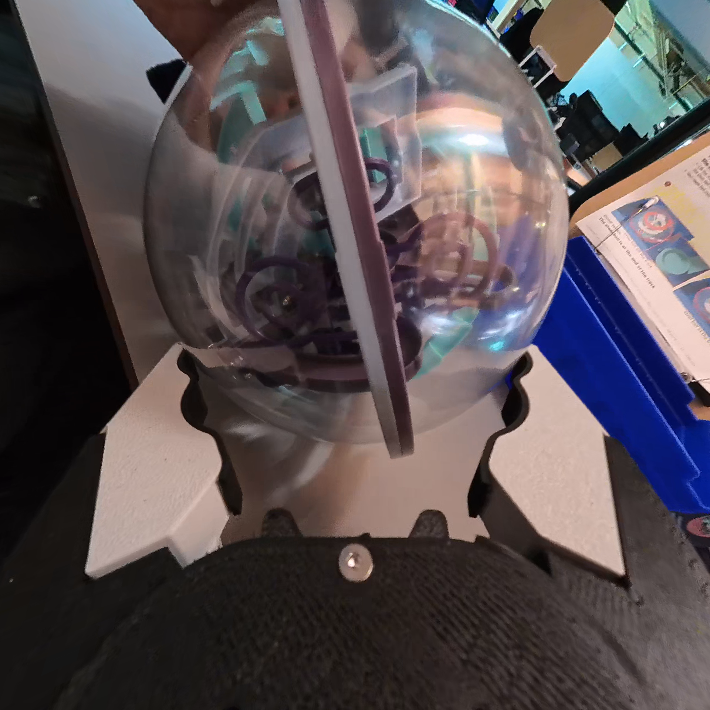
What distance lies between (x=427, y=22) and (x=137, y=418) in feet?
0.388

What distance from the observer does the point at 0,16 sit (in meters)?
0.703

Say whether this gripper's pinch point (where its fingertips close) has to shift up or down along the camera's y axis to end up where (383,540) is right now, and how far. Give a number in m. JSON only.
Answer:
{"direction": "down", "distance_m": 0.047}

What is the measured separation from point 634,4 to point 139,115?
26.007ft

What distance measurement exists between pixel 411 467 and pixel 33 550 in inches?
7.24

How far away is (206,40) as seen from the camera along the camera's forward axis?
0.128m

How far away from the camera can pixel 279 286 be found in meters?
0.073

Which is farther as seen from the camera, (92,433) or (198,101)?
(92,433)

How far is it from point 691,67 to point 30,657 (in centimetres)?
767.5

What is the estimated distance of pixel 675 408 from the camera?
36.9cm

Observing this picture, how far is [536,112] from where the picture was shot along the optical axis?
7.6 centimetres

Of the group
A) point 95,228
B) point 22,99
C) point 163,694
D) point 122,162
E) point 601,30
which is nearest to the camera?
point 163,694

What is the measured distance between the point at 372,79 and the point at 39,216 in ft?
0.914

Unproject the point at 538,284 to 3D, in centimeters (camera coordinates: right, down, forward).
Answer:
(5.2, -2.0, 8.4)

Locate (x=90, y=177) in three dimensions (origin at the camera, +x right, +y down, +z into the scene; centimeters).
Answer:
(-14.7, -9.8, 16.5)

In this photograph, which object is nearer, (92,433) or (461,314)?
(461,314)

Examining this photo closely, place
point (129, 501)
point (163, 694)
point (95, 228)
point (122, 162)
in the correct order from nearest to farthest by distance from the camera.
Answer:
1. point (163, 694)
2. point (129, 501)
3. point (95, 228)
4. point (122, 162)

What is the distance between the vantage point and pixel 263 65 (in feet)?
0.214

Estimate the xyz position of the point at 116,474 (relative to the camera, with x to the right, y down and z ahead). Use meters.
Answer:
(-0.054, 0.027, 0.067)

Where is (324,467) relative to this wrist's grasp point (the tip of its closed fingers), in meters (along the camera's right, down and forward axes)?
(-0.017, 0.079, 0.018)

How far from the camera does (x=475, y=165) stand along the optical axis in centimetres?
6.9

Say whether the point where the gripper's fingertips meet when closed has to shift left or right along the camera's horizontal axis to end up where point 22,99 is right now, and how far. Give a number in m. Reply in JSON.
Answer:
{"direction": "left", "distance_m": 1.000}

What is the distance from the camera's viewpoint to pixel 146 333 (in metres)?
0.148

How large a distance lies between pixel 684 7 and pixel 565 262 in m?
7.449

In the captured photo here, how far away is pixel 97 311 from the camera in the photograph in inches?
8.47

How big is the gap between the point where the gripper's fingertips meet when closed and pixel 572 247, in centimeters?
42.6

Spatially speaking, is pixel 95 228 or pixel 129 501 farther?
pixel 95 228
